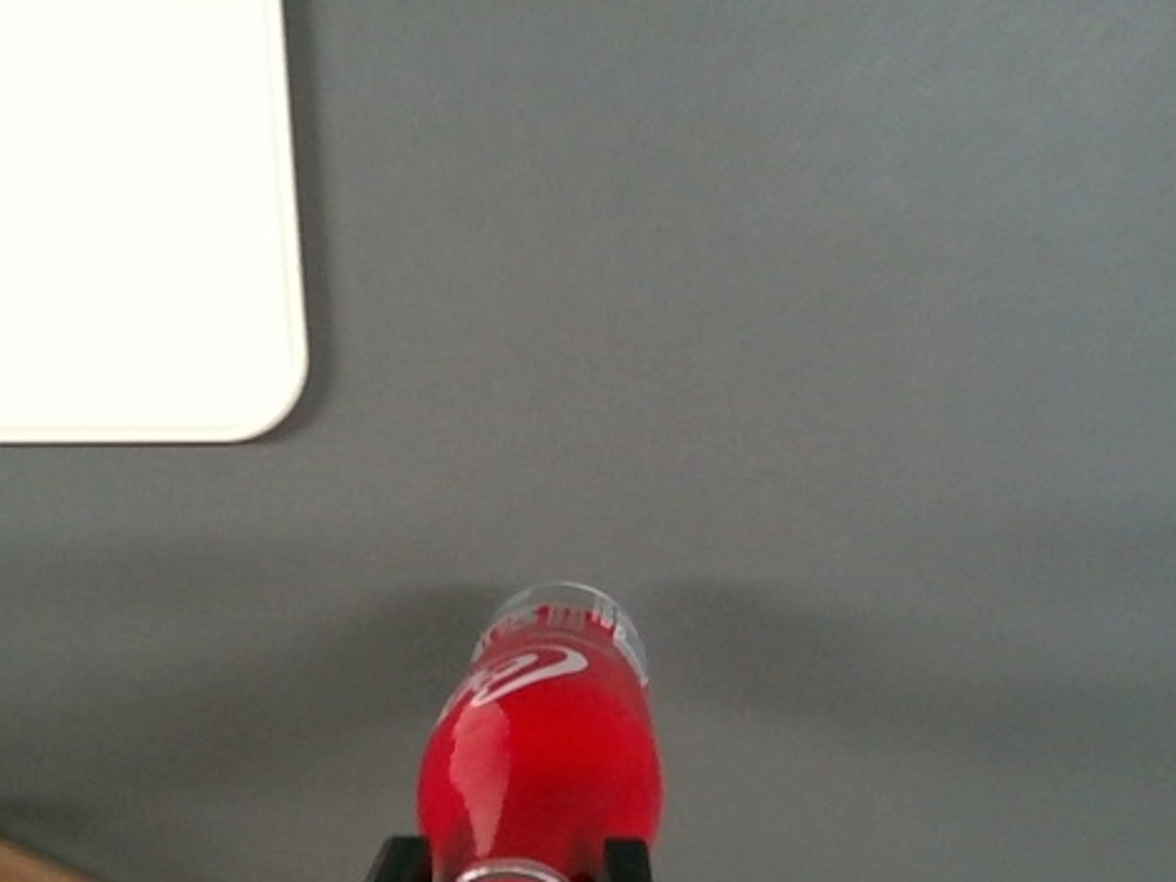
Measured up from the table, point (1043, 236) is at 0 millimetres.
